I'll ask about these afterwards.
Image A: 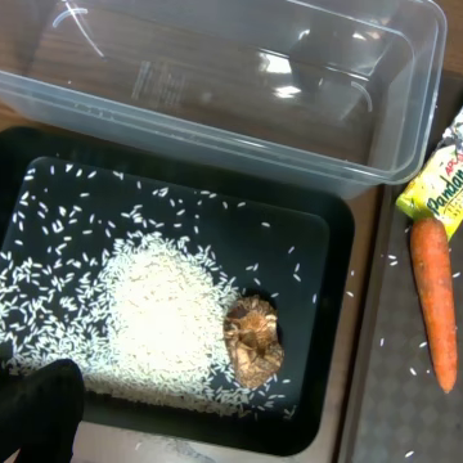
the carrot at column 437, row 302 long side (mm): 134
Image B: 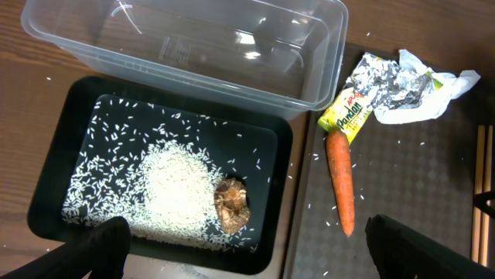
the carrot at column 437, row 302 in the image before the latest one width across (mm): 24
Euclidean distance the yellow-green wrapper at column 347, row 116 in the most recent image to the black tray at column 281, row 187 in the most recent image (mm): 135
